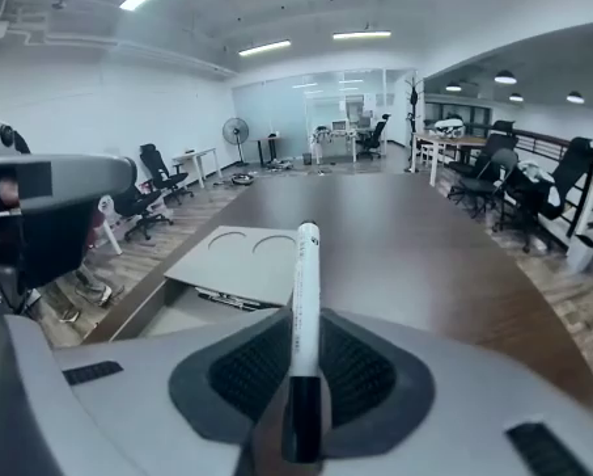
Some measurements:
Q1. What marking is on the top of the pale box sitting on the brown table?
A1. It has two circular outlines side by side.

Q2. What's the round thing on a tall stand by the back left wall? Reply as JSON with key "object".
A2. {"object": "fan"}

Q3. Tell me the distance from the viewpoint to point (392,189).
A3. 0.67m

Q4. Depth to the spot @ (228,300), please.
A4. 0.31m

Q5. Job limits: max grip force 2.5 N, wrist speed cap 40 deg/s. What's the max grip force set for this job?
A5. The max grip force is 2.5 N.

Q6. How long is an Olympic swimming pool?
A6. 50 metres

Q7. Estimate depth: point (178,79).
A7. 3.07m

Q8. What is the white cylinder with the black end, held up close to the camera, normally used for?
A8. It looks like a marker, which is used for writing or drawing.

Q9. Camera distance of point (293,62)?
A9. 3.92m

